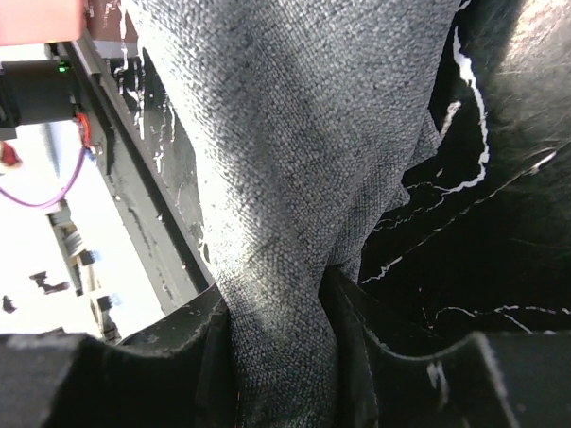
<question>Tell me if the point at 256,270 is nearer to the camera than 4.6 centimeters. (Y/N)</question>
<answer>N.</answer>
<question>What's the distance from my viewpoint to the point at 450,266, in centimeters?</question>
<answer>Around 10.9 centimeters.</answer>
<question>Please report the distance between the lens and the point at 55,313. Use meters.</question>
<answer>Around 2.686 meters.</answer>
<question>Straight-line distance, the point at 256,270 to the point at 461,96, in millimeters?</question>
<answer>Around 67 millimeters.</answer>
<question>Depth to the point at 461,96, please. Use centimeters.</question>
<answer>Around 9.3 centimeters.</answer>
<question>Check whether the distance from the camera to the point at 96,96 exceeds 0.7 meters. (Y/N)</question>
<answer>N.</answer>
